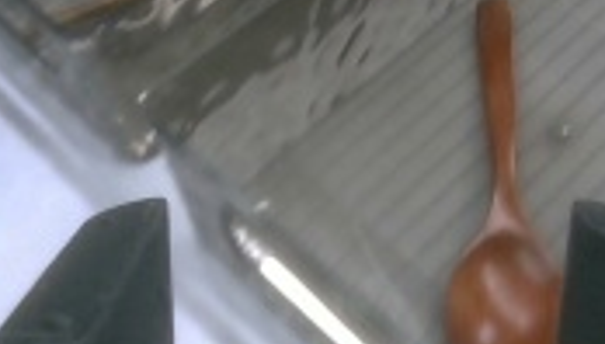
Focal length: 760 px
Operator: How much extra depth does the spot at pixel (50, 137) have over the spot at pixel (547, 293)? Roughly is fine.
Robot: approx. 8 cm
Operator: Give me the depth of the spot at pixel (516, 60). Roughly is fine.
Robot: approx. 32 cm
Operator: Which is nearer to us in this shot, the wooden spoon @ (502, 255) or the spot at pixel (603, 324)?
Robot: the spot at pixel (603, 324)
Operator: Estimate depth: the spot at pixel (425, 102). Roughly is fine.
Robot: approx. 31 cm
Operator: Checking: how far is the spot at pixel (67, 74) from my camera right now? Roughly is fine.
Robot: approx. 28 cm
